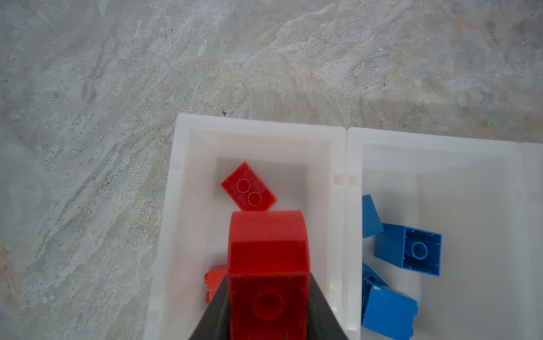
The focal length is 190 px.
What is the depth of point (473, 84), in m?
0.223
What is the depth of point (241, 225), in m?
0.075
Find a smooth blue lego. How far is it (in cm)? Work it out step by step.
Location: (408, 247)
Edges: (404, 268), (413, 228)
Apparent size = √((413 − 404)² + (268 − 228)²) = 41 px
Real size ≈ 3.2 cm
Distance from the camera = focal length × real size ÷ apparent size = 190 × 3.2 ÷ 41 = 14.8 cm
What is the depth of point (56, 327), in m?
0.186
